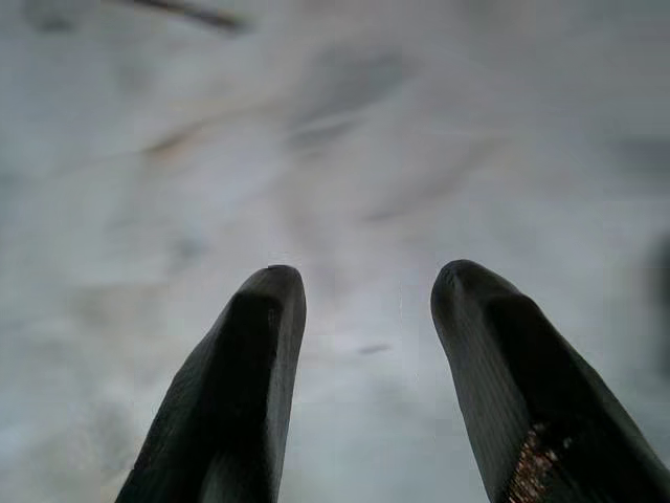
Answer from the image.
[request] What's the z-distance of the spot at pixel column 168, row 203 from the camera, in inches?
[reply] Approx. 38.8 inches
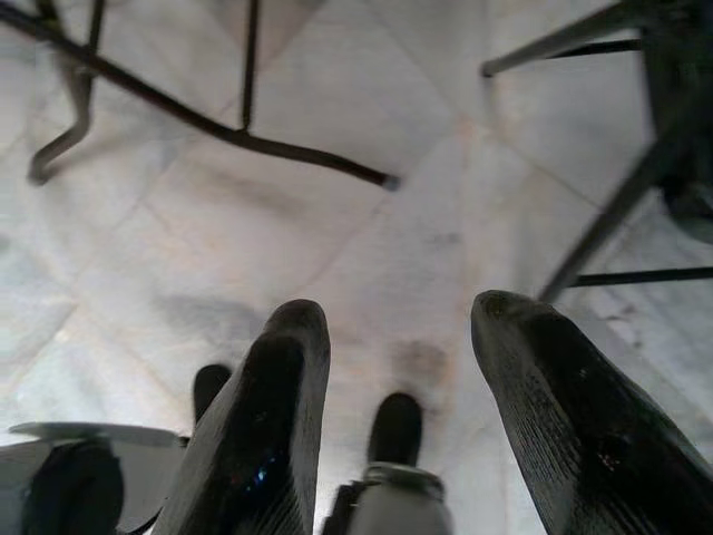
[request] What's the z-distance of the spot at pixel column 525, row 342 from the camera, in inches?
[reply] Approx. 2.9 inches
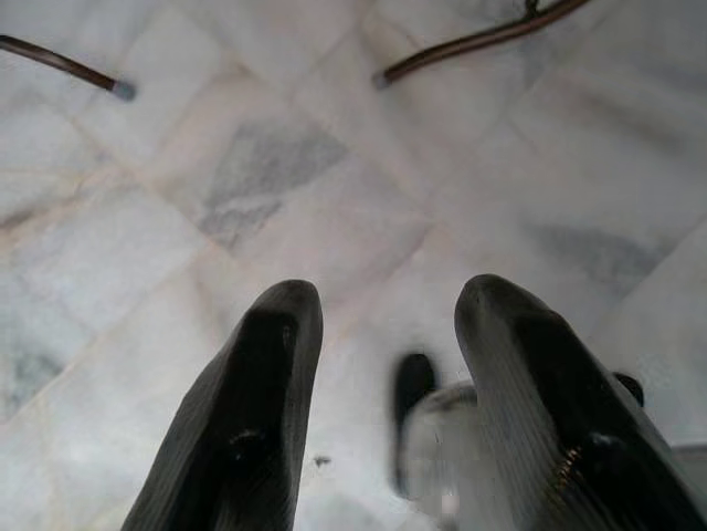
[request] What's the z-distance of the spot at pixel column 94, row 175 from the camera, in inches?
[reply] Approx. 28.7 inches
